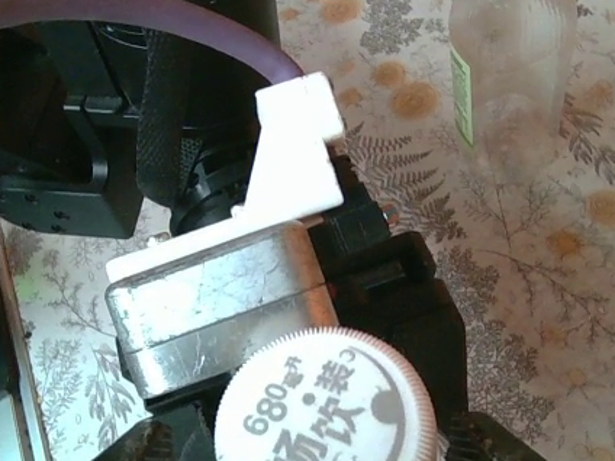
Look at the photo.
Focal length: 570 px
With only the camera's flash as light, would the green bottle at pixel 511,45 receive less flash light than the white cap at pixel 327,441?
Yes.
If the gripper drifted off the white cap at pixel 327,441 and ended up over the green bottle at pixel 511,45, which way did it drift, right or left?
Right.
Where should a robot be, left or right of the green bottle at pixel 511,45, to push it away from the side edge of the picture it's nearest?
Right.
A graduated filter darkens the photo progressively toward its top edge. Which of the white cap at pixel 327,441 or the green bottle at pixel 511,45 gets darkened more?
The green bottle.
